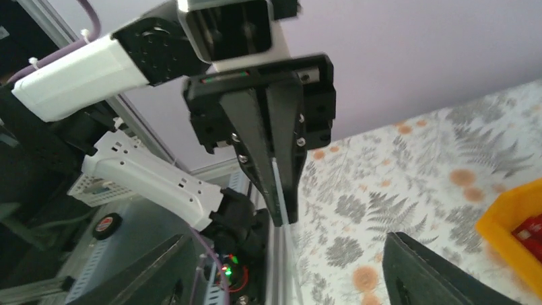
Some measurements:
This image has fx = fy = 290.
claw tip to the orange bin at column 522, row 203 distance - 17.0 in
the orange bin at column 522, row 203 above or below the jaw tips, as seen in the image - above
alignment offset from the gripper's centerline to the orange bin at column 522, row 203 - right by 12.2 in; down by 6.5 in
